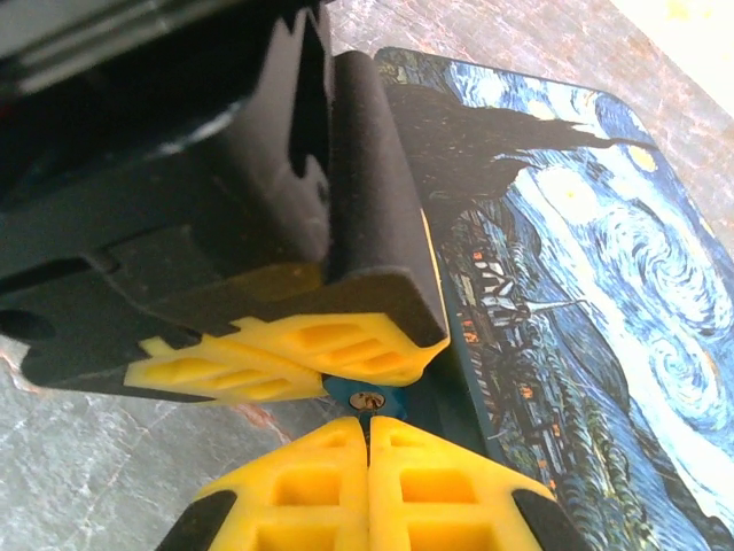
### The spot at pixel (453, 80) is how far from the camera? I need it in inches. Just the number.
6.3

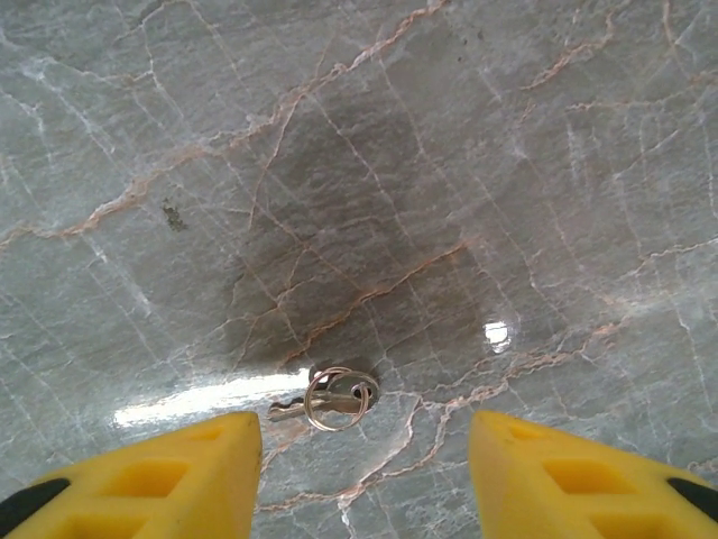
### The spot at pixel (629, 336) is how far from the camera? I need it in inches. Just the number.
4.4

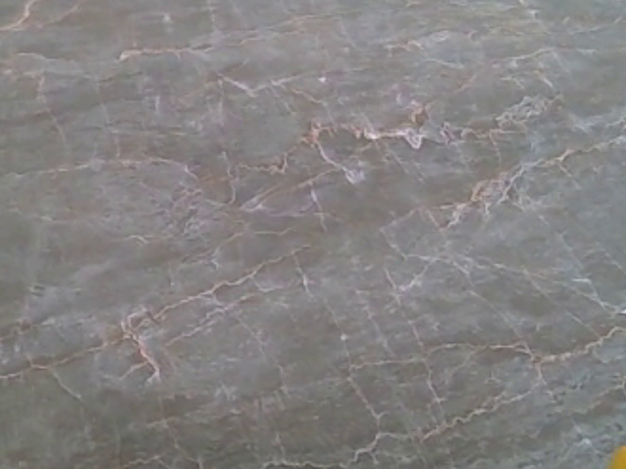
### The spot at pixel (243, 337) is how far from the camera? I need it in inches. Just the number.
7.8

